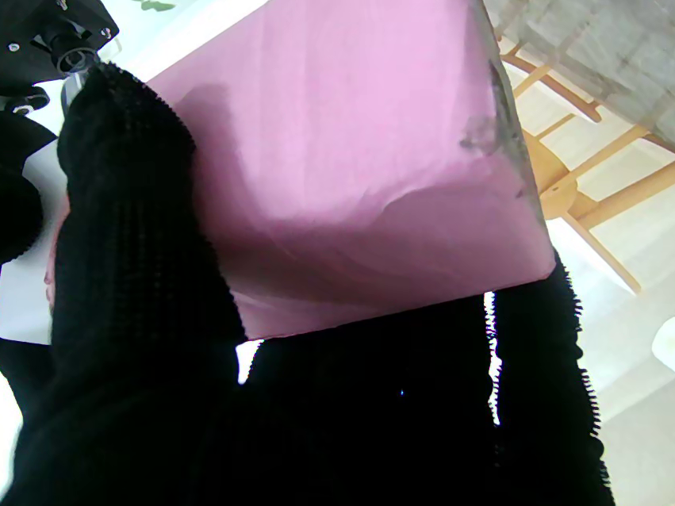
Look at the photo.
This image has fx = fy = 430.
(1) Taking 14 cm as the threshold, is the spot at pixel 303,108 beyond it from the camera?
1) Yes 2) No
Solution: 2) No
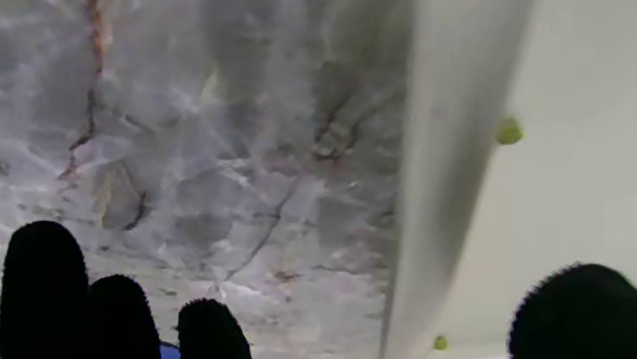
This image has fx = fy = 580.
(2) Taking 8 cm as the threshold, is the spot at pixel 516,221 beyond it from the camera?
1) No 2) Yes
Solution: 2) Yes
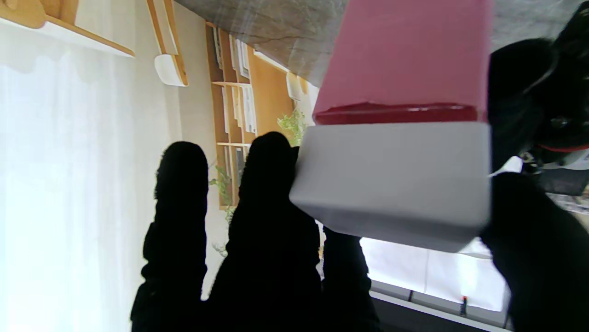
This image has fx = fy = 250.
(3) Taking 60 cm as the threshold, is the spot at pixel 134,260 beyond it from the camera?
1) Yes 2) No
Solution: 2) No
